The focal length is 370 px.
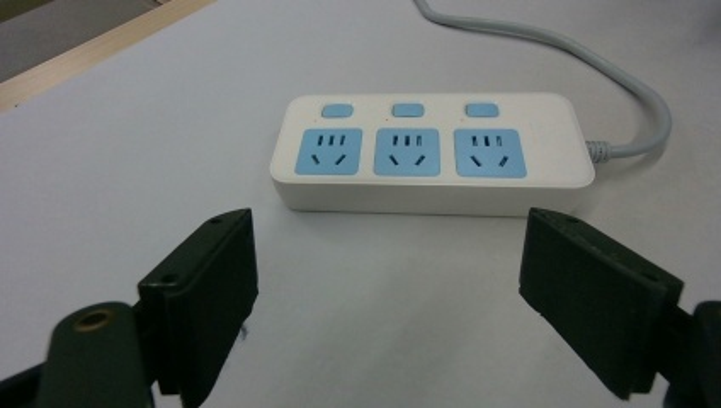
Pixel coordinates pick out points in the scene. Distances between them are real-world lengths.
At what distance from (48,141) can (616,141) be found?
39.5cm

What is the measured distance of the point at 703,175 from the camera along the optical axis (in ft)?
0.680

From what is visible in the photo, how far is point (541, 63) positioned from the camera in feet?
0.906

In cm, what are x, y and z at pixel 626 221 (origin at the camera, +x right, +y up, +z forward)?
(14.2, -0.9, 19.6)

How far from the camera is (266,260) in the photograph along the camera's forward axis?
202mm

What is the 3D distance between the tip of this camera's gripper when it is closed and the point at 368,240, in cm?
9.1

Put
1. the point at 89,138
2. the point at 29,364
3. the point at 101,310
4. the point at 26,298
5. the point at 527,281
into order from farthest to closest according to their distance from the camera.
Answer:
the point at 89,138 > the point at 26,298 > the point at 29,364 > the point at 527,281 > the point at 101,310

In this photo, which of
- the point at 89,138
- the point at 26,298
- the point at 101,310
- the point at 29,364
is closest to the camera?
the point at 101,310

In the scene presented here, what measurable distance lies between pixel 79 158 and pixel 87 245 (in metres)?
0.082

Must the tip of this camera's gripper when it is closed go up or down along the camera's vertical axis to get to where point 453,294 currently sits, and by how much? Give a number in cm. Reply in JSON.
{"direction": "down", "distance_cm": 3.7}

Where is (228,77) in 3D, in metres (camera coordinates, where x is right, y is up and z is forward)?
(-0.108, 0.104, 0.301)

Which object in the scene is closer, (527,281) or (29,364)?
(527,281)

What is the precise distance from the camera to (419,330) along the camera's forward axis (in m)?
0.174

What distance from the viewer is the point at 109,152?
0.262 m

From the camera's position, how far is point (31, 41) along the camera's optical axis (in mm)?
1636

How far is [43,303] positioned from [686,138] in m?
0.382

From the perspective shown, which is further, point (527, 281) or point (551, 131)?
point (551, 131)

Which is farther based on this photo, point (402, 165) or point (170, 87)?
point (170, 87)

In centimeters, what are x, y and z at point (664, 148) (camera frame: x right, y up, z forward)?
(18.3, 3.4, 22.0)

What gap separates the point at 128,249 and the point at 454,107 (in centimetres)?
20.7

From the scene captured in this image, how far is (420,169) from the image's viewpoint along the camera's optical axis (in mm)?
192

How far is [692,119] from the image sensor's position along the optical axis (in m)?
0.231

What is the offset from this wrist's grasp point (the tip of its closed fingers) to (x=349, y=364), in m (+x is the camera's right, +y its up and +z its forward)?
(-0.015, -0.065, 0.054)

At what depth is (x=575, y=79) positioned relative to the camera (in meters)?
0.263

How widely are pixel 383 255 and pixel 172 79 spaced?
0.242 meters

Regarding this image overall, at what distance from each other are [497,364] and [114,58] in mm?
389

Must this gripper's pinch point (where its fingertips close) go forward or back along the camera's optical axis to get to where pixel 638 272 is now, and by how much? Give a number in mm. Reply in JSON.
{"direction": "back", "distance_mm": 46}
